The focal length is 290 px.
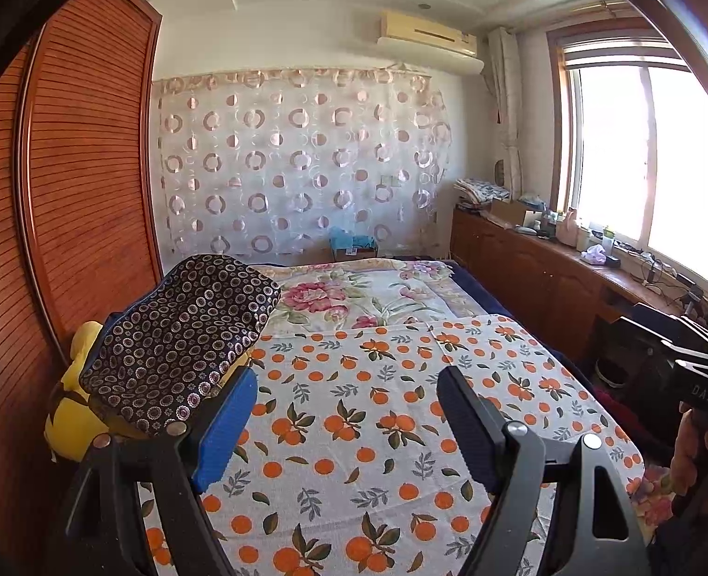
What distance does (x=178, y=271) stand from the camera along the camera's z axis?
1.259ft

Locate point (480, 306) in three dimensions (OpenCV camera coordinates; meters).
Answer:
(0.554, 0.077, 1.165)

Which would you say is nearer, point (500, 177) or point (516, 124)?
point (516, 124)

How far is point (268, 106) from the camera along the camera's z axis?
1664 mm

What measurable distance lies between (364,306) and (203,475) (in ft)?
3.516

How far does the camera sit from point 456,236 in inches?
89.05

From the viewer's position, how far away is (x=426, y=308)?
113.9 centimetres

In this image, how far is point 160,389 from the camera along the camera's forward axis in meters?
0.237

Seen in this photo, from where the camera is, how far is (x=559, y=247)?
1340 millimetres

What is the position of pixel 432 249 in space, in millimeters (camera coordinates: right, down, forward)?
(653, -323, 2331)

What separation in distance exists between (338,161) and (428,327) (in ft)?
5.750

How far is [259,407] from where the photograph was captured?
0.330m

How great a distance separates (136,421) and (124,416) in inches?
0.73

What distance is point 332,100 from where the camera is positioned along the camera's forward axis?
5.702ft

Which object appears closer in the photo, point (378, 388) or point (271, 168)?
point (378, 388)

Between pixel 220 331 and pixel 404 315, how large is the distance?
2.732 feet

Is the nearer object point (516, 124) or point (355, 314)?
point (355, 314)

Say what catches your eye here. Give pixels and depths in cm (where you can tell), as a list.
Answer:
- air conditioner (428, 37)
- bed (447, 284): 137.8 cm
- long wooden cabinet (531, 265): 147.0 cm
- bright window (647, 158)
